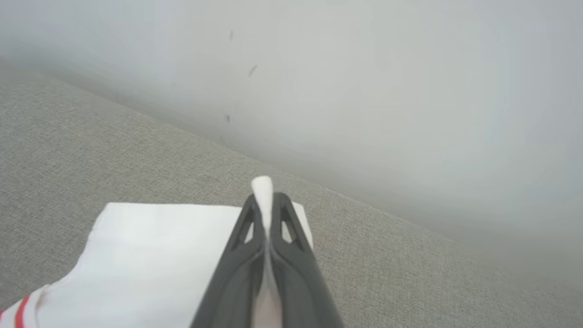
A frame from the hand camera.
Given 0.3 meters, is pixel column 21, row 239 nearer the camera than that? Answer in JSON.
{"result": true}
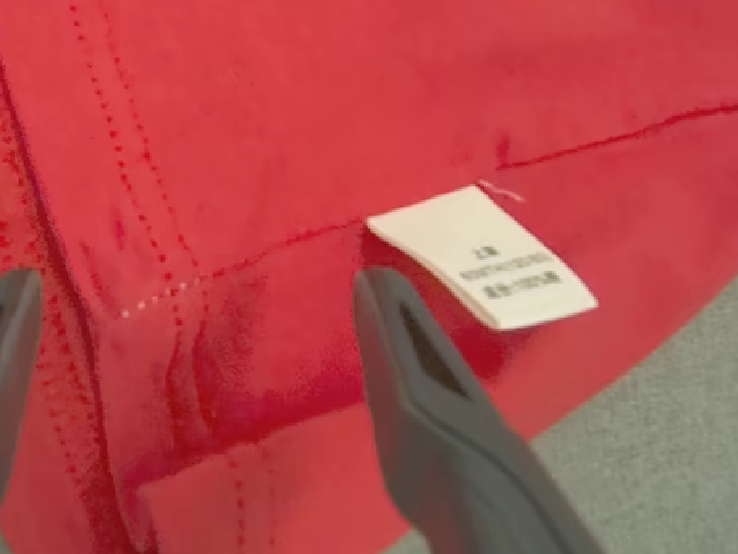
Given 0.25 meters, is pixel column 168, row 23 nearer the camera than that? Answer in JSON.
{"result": true}
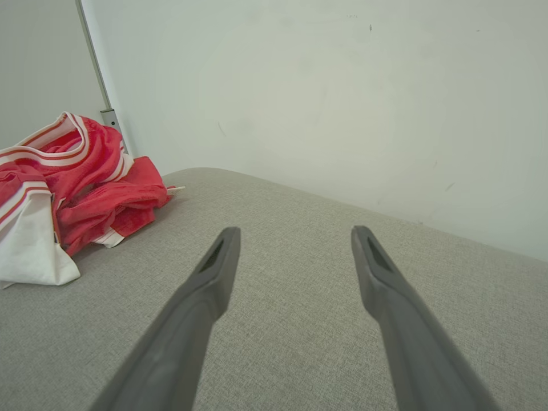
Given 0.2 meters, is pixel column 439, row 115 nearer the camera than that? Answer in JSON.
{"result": false}
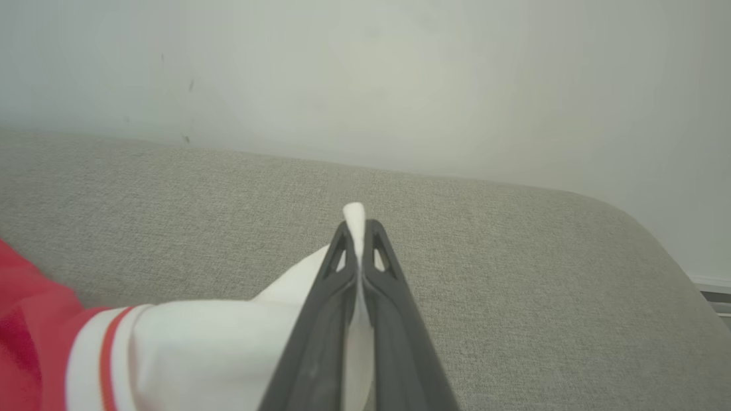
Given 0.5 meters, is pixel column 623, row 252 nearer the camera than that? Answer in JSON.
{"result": true}
